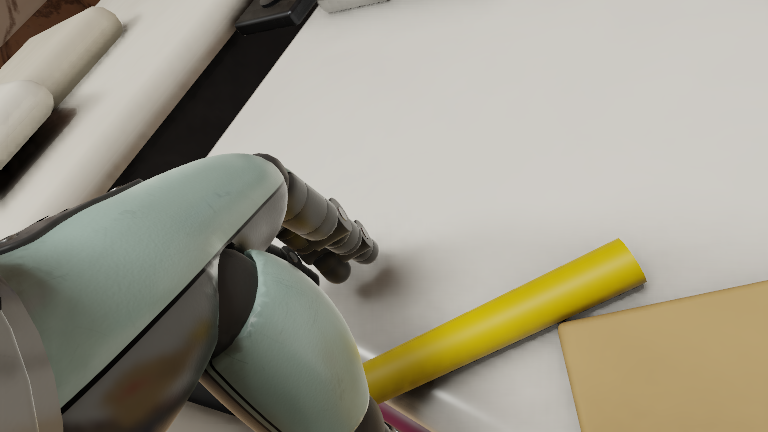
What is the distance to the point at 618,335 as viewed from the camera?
14.9 centimetres

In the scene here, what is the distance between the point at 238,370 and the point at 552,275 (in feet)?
0.395

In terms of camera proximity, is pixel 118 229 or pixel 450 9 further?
pixel 450 9

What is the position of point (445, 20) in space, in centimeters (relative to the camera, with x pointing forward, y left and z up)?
(33.4, -4.5, 14.3)

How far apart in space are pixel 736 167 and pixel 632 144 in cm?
3.9

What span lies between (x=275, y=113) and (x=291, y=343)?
340 mm

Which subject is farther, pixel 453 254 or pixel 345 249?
pixel 453 254

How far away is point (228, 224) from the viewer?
0.093 m

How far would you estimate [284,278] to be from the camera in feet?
0.299

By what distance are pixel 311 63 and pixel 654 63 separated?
11.30 inches

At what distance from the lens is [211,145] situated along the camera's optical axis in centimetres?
61.9

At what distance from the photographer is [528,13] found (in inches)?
11.28

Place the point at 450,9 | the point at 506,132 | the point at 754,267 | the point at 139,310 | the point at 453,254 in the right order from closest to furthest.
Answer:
the point at 139,310 → the point at 754,267 → the point at 453,254 → the point at 506,132 → the point at 450,9

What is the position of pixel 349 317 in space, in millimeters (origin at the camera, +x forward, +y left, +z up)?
(229, 17, -51)

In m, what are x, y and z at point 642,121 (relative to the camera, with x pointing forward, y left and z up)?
(0.201, -0.114, 0.042)

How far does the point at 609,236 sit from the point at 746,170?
5.2 cm

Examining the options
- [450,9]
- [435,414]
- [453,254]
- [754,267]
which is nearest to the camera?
[754,267]

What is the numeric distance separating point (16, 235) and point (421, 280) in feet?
0.548

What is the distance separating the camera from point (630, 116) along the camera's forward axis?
20.6cm

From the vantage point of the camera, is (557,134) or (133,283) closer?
(133,283)

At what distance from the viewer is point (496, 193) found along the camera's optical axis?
0.222 meters

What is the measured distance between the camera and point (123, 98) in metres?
0.504

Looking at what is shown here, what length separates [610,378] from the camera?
0.143 m
